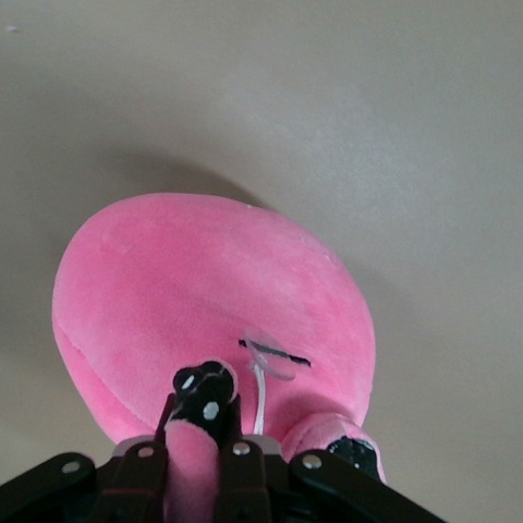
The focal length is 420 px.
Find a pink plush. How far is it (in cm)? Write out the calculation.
Location: (167, 278)
Edge pixels: (53, 306), (373, 341)
Span in pixels = sqrt((373 - 53)**2 + (341 - 306)**2) = 322 px
Real span ~ 15.4 cm
Distance from the camera = focal length * real span / span in pixels = 420 * 15.4 / 322 = 20.1 cm
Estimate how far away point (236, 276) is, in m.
0.193
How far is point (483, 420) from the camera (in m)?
0.389
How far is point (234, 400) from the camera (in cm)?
14.4
